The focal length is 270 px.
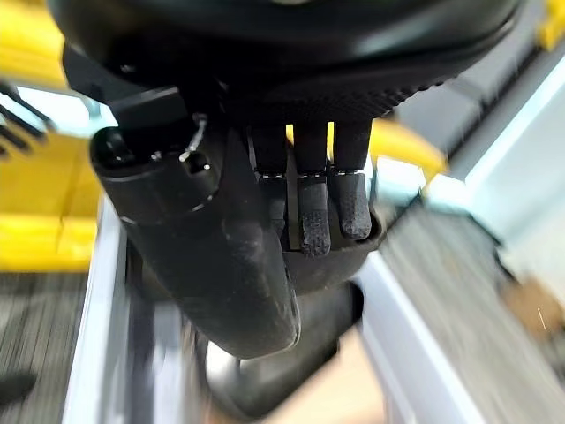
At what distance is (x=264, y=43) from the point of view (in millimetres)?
44

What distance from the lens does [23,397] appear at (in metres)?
0.518

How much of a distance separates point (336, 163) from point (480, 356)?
127.2 centimetres

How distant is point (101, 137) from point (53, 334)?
80.1cm

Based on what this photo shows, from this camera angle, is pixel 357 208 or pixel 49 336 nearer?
pixel 357 208

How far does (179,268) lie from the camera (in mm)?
65

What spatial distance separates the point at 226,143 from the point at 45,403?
0.762 m

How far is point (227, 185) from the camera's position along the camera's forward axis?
57mm

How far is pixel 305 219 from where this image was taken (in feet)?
0.390

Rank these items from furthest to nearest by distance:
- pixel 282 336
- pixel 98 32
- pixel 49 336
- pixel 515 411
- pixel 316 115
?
pixel 515 411 > pixel 49 336 > pixel 282 336 > pixel 316 115 > pixel 98 32

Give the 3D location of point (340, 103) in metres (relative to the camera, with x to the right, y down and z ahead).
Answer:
(0.014, -0.028, 0.064)

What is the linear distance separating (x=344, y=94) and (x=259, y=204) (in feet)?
0.108

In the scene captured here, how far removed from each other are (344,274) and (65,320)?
0.781 meters

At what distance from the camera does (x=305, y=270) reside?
127mm

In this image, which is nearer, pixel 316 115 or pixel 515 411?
pixel 316 115

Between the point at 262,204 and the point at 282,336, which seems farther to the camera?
the point at 282,336

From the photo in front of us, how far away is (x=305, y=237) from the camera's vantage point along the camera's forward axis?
117 millimetres

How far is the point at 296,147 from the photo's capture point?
11.2 cm

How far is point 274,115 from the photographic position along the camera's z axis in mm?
67

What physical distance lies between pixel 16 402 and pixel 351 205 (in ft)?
2.517

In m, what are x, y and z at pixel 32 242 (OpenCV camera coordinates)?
(-0.520, 0.048, 0.556)

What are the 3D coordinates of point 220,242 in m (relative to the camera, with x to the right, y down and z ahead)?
(-0.014, 0.005, 0.062)

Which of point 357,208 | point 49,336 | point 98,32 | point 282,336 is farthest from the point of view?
point 49,336
